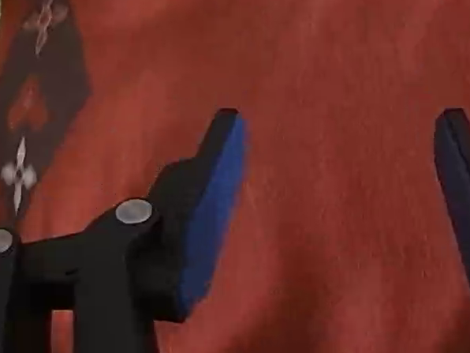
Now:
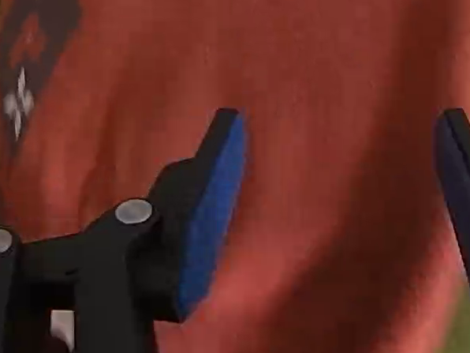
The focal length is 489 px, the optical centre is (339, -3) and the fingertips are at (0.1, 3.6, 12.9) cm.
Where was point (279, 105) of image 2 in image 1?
[345, 242]
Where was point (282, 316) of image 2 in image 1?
out of view
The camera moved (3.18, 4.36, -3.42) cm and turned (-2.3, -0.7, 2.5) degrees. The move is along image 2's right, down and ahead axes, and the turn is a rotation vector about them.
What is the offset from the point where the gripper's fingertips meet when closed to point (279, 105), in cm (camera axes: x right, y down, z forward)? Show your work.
Match in image 1: (345, 242)
Lens distortion: too large to triangulate
Estimated depth: about 18.5 cm
Right of the camera = (x - centre x) * depth / focal length = (279 - 339) * 18.5 / 489 = -2.3 cm
Down from the camera = (y - centre y) * depth / focal length = (105 - (-3)) * 18.5 / 489 = 4.1 cm
Offset = (right, down, depth) - fingertips = (-2.3, 4.1, 18.5) - (0.1, 3.6, 12.9) = (-2.4, 0.5, 5.6) cm
Would the fingertips close on that exact spot? no
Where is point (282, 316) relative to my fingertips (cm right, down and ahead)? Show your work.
Match in image 1: out of view, so can't triangulate
Estimated depth: about 14.9 cm
Right of the camera: about -2.1 cm
Down from the camera: about 11.6 cm
Offset = (right, down, depth) - fingertips = (-2.1, 11.6, 14.9) - (0.1, 3.6, 12.9) = (-2.2, 8.0, 2.0) cm
Would the fingertips close on that exact spot? no
